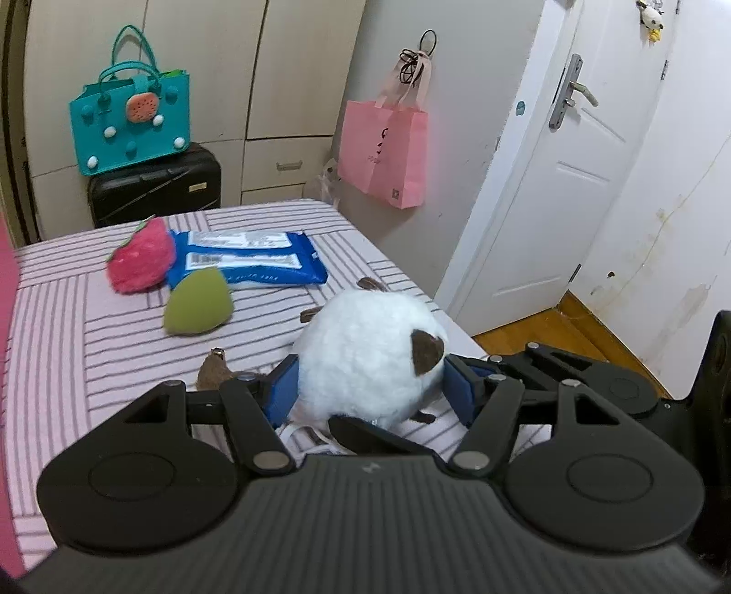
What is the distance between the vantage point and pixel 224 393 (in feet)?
0.295

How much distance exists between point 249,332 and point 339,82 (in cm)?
108.7

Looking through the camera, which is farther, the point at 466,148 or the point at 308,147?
the point at 308,147

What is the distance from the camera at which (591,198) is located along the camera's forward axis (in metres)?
1.061

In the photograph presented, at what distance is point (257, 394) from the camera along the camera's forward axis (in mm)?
101

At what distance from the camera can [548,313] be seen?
152.5cm

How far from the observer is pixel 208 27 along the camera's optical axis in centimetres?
65.7

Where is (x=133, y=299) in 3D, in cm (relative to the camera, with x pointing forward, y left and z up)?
(21.5, 17.9, -1.3)

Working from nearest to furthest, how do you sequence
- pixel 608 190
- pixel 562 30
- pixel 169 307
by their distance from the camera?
1. pixel 169 307
2. pixel 562 30
3. pixel 608 190

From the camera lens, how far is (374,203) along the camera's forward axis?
42.08 inches

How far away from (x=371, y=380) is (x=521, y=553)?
10.2 centimetres

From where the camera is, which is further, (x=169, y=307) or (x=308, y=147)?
(x=308, y=147)

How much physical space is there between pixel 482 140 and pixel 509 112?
0.322ft

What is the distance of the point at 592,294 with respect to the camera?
142.1 cm

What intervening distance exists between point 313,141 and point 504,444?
4.006 ft

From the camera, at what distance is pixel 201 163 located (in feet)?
2.426

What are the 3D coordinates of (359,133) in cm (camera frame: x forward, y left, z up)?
(93.4, 2.7, 43.4)

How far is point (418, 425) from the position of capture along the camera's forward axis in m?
0.199

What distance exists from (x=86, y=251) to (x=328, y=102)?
3.383ft

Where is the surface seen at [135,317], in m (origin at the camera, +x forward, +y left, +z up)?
(0.204, 0.168, -0.026)

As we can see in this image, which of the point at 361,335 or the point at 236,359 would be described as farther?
the point at 236,359

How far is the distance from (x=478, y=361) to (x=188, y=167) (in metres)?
0.802

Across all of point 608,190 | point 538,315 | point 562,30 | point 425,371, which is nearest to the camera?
point 425,371
